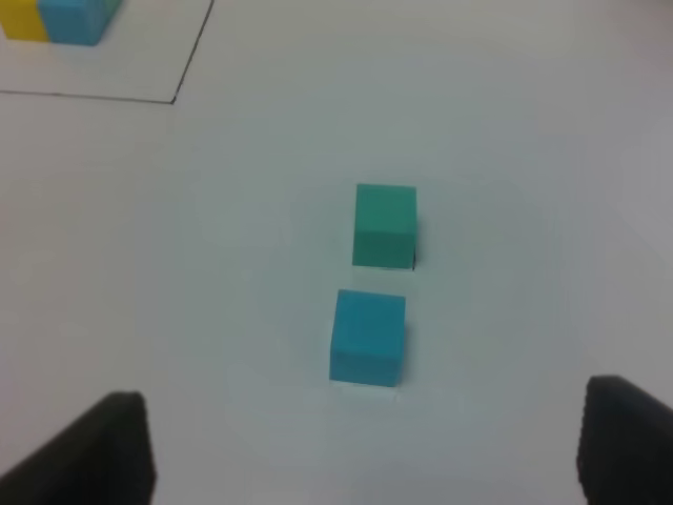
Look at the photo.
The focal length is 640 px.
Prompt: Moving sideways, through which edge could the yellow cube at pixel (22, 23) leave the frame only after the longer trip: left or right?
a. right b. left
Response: a

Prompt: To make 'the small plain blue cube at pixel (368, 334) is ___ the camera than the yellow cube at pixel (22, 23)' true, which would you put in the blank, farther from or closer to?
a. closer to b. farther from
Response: a

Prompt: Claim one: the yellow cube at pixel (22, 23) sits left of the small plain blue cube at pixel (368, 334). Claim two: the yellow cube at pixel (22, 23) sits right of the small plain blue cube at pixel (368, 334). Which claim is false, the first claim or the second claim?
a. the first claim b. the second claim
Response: b

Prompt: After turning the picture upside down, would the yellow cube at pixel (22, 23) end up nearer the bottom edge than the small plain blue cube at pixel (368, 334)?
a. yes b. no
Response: a

